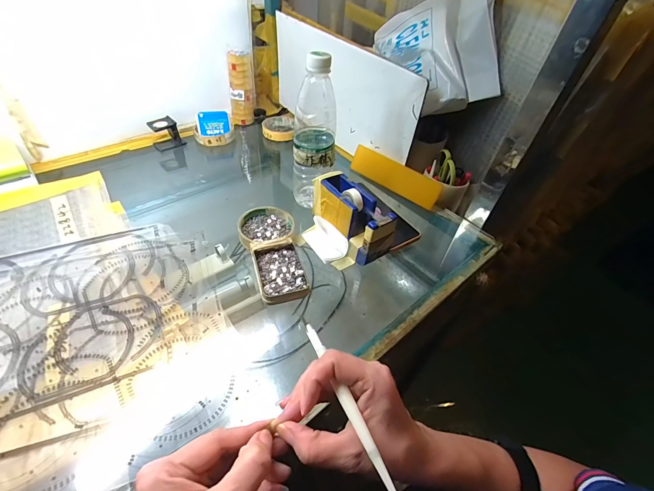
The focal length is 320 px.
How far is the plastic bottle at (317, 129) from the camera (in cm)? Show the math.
Endpoints: (317, 51), (310, 208)
True size ≈ 23.9 cm
Size in pixels = sqrt((317 - 310)^2 + (208 - 51)^2) = 157 px
Depth = focal length * true size / size in pixels = 320 * 23.9 / 157 = 48.7 cm
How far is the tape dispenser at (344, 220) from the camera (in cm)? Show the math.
Endpoints: (340, 171), (340, 269)
True size ≈ 14.1 cm
Size in pixels = 269 - 171 = 98 px
Depth = focal length * true size / size in pixels = 320 * 14.1 / 98 = 46.0 cm
